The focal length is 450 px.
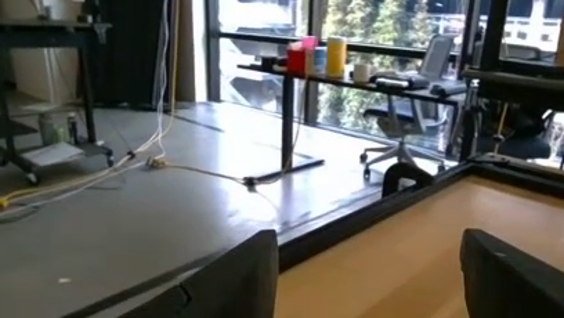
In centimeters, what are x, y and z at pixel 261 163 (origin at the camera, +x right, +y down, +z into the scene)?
(-13.5, 3.7, 328.7)

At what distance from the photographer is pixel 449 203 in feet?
2.105

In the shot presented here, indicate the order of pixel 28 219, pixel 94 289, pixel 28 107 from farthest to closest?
pixel 28 107 > pixel 28 219 > pixel 94 289

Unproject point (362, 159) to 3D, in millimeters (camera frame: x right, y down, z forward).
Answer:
(613, 6, 3323)

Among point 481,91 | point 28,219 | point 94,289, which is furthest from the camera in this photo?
point 28,219

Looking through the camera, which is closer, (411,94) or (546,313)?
(546,313)

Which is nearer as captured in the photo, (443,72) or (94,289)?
(94,289)

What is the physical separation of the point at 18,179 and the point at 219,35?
243.5 centimetres

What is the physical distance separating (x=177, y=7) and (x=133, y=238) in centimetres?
281.6

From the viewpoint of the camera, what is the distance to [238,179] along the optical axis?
9.880 feet

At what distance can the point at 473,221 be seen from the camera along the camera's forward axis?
1.912 ft

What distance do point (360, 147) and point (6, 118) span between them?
2.535 m

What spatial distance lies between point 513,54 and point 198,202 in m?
1.950

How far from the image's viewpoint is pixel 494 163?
814mm

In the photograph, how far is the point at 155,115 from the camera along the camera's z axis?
4548 mm

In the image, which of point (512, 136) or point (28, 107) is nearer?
point (512, 136)

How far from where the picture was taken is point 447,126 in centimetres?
309.5

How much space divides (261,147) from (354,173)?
85.4 centimetres

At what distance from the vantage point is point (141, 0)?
4.137 meters

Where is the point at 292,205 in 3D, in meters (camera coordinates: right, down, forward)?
(0.068, 0.274, 2.644)

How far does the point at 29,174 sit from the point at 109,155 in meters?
0.484

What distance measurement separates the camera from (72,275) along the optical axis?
6.395 feet

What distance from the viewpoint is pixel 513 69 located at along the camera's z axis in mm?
1132
